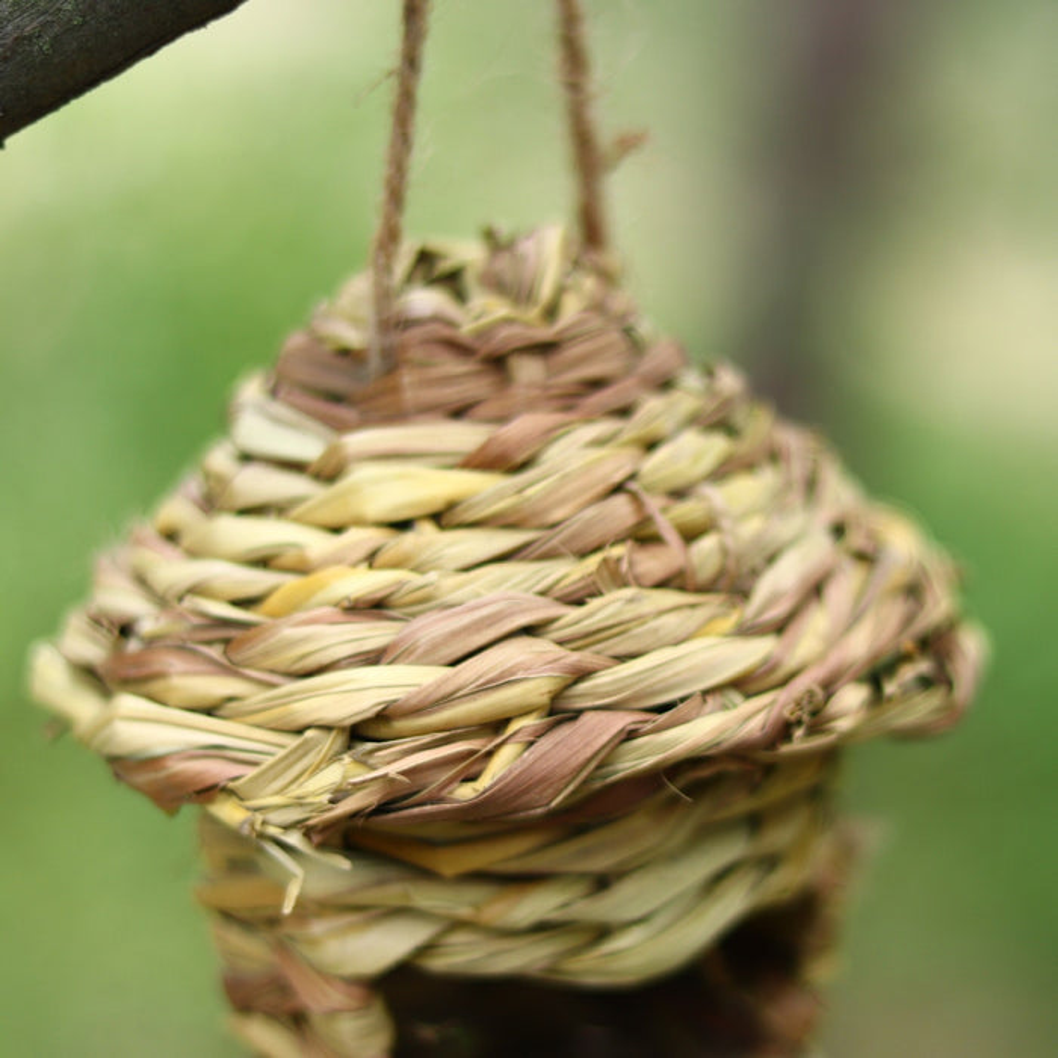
What's the z-distance of the woven rope coil seen at (502, 652) from the camera?
(A) 0.205 meters
(B) 0.107 meters
=> A
For this image, is the spot at pixel (194, 658) less than 0.1 meters away from the camera?
(A) No
(B) Yes
=> A
what depth is the spot at pixel (384, 392) at
(A) 0.051 meters
(B) 0.108 meters
(C) 0.229 meters
=> C
How far off is the spot at pixel (457, 718) from whoever took this picture?
(A) 0.115 meters
(B) 0.202 meters
(C) 0.357 meters
=> B
